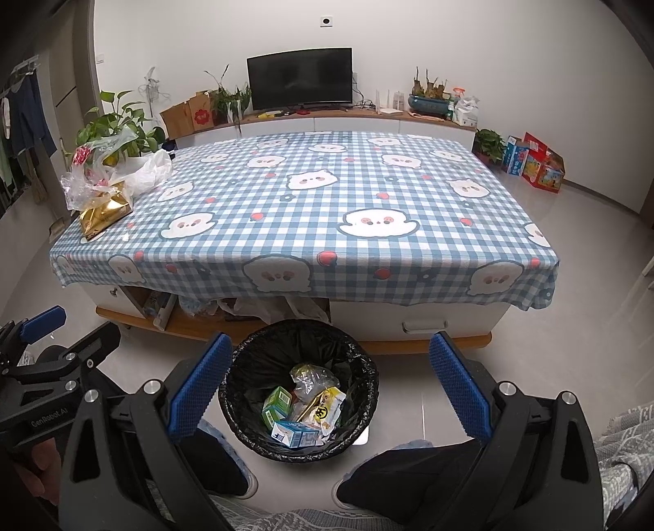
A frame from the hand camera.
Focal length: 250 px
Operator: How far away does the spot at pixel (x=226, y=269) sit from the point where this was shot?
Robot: 0.36 m or so.
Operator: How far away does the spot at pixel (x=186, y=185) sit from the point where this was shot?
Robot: 0.53 m or so.
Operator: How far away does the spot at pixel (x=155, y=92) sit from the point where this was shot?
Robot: 1.39 m or so.
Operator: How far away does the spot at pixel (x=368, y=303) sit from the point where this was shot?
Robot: 0.46 m or so.
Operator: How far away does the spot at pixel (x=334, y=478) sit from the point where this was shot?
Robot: 0.46 m or so.
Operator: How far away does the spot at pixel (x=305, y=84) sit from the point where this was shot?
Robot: 1.40 m or so.
